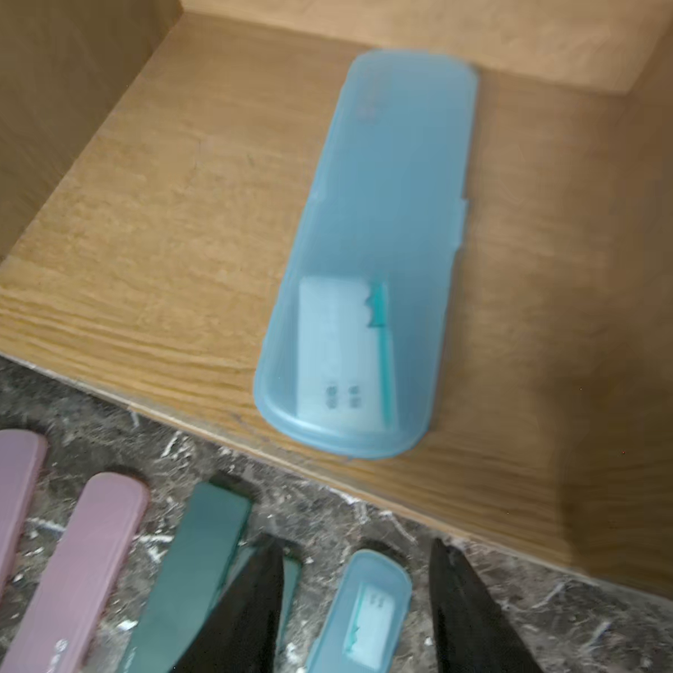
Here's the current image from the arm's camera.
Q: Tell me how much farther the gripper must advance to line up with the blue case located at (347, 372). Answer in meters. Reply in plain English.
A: The approach depth from the fingertips to the blue case located at (347, 372) is about 0.072 meters.
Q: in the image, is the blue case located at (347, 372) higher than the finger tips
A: Yes.
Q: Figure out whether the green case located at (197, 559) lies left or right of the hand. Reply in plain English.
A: The green case located at (197, 559) lies to the gripper's left.
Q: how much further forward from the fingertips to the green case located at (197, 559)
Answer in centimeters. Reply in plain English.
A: To be level with the green case located at (197, 559), the gripper must still advance 21.4 centimeters.
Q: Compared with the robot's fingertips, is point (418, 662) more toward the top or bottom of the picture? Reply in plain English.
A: Point (418, 662) is nearer the bottom of the picture than the robot's fingertips.
